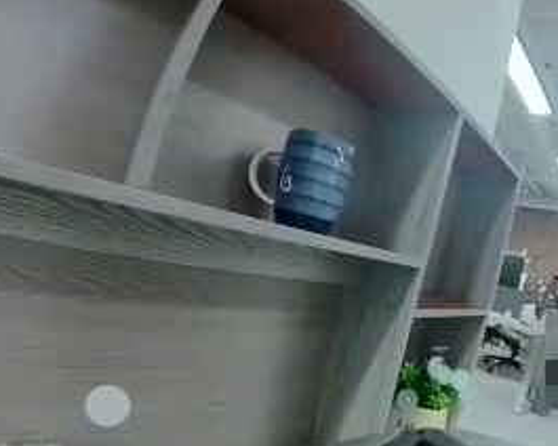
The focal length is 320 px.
[INFO] larger camera distance the pot or the point at (276, 36): the pot
[INFO] pixel of the cup: (308, 179)
